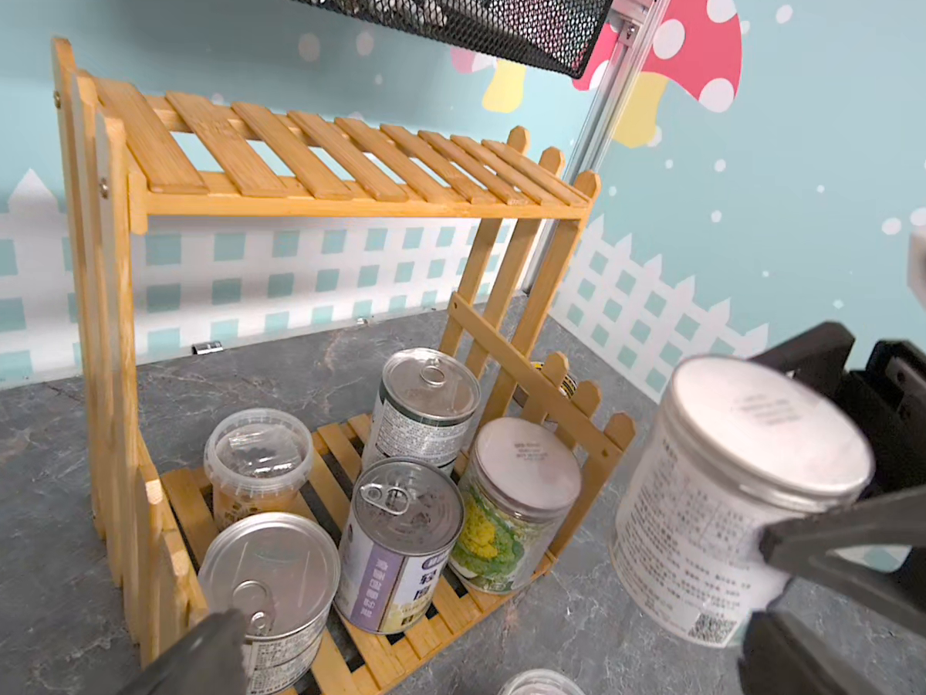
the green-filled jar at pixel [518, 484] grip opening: 0.074 m
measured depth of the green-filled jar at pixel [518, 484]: 0.363 m
